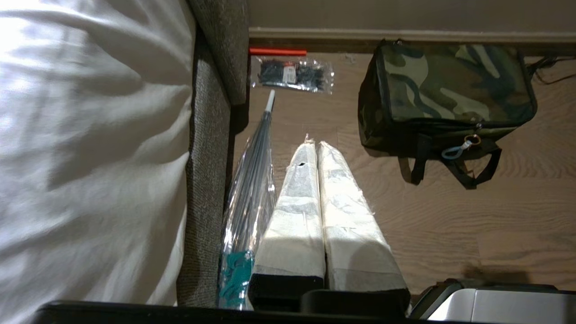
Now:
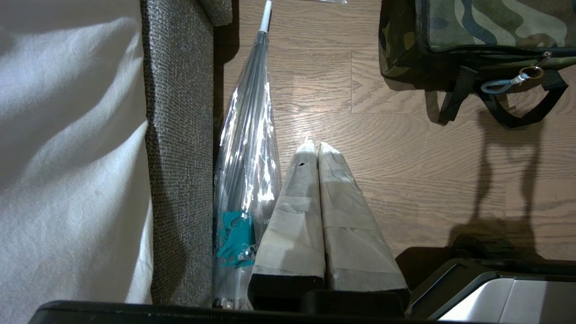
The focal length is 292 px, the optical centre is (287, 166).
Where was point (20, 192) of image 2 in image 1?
[132, 162]
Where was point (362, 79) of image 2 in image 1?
[347, 148]
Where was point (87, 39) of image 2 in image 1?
[169, 91]
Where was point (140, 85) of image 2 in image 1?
[188, 127]
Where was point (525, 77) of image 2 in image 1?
[470, 143]
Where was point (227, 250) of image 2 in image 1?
[230, 288]
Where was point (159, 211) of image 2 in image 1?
[188, 220]
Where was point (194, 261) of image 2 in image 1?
[204, 282]
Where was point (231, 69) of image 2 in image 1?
[240, 139]
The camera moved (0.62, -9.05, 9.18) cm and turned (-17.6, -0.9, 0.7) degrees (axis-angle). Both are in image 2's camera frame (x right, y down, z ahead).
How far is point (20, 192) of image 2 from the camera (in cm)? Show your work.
Match in image 1: (132, 162)
Lens distortion: small
Corrected for the turn = (132, 162) rotated by (17.6, 0.9, -0.7) degrees = (129, 71)
Shift in y = 71 - 192 = -121 px
Pixels from centre = 71 - 166 = -95 px
Depth = (focal length * move down - pixels from centre * move ahead) / shift = (292 * (-9.05) - (-95) * 9.18) / (-121) = (-2642.6 - (-872.1)) / (-121) = -1770.5 / (-121) = 14.6 cm
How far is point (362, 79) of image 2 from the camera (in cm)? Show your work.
Match in image 1: (347, 148)
Lens distortion: small
Corrected for the turn = (347, 148) rotated by (17.6, 0.9, -0.7) degrees = (355, 52)
Shift in y = 52 - 79 = -27 px
Pixels from centre = 52 - 166 = -114 px
Depth = (focal length * move down - pixels from centre * move ahead) / shift = (292 * (-9.05) - (-114) * 9.18) / (-27) = (-2642.6 - (-1046.52)) / (-27) = -1596.08 / (-27) = 59.1 cm
